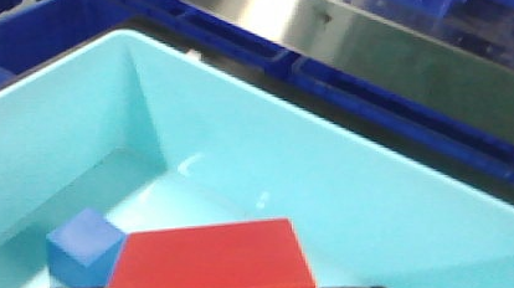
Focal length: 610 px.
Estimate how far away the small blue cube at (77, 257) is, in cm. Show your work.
Actual size ≈ 4.5 cm
Endpoints: (60, 280), (107, 221)
Size in the image = √((107 - 60)² + (280 - 221)²) = 75 px
Depth = focal length × actual size / size in the image = 610 × 4.5 / 75 = 36.6 cm
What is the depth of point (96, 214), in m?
0.385
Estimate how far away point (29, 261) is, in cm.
38.8
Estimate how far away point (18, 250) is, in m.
0.393
